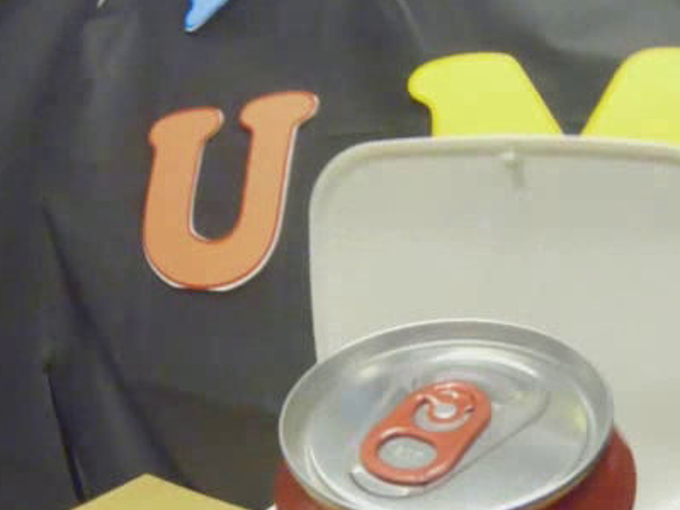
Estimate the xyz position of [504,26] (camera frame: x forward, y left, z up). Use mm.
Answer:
(536, -160, 296)

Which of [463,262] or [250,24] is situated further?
[250,24]

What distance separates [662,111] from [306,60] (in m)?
0.450

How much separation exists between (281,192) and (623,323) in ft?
1.797

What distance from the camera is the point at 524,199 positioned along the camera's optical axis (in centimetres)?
21.3

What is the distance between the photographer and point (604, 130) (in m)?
0.473

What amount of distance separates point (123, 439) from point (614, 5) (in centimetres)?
101.7

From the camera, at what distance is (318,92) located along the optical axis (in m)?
0.673

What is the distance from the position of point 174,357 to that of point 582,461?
78.5 cm

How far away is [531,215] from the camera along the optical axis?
0.694ft

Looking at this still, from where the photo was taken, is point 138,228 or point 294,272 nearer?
point 294,272

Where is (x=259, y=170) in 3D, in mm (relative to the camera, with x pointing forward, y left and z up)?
(715, 111, 128)

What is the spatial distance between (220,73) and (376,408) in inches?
31.50

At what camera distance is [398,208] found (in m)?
0.237

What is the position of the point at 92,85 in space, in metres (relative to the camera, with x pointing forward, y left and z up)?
(0.952, 0.513, 0.394)

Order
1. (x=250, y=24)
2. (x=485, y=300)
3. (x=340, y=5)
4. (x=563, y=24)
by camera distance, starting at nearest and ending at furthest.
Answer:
(x=485, y=300) < (x=563, y=24) < (x=340, y=5) < (x=250, y=24)

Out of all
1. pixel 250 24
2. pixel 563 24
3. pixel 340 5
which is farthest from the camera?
pixel 250 24

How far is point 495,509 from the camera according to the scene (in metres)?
0.064

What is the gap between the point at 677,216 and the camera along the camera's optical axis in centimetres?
18.1

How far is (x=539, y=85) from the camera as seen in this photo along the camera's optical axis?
0.512 metres

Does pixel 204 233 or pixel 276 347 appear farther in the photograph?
pixel 204 233

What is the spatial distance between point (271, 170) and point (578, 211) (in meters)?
0.547

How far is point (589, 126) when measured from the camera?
0.482 m
